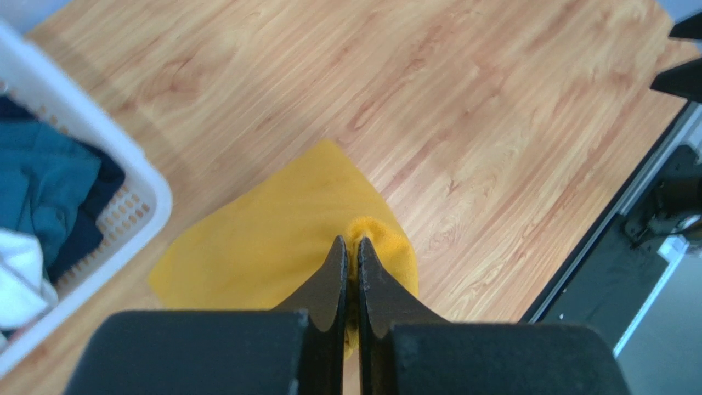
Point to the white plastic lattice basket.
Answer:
(144, 198)

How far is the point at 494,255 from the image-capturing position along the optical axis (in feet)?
1.67

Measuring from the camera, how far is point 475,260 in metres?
0.50

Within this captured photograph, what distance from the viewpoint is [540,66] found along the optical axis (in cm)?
55.0

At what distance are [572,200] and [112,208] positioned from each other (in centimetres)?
63.4

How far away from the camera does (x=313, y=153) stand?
0.47 m

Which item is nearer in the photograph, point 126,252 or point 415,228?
point 126,252

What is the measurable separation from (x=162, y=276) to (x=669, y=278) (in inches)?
29.07

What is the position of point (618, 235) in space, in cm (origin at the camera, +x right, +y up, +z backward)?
(40.9, -5.4, -54.8)

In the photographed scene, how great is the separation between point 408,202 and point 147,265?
1.111 feet

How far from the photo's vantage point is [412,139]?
1.640 ft

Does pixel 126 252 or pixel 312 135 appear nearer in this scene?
pixel 126 252

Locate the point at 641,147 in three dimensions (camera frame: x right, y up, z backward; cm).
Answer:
(46.6, 8.7, -57.3)

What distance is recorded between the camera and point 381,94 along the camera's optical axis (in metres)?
0.50

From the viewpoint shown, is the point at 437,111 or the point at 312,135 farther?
the point at 437,111

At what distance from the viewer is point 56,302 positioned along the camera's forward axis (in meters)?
0.36

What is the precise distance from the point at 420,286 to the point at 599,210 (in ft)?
1.03

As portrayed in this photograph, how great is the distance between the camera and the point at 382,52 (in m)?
0.50
